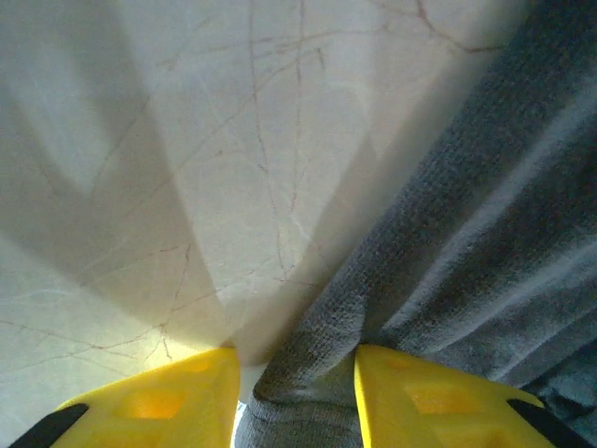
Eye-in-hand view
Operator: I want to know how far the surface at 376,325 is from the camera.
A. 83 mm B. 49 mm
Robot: A.
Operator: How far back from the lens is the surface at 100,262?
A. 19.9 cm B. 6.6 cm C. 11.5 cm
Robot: B.
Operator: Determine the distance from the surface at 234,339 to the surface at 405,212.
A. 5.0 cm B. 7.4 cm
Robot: A.
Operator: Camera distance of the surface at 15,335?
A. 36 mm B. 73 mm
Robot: B.
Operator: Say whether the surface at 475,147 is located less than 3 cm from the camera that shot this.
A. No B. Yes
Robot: A.
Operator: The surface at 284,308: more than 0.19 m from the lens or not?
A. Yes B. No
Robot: B.
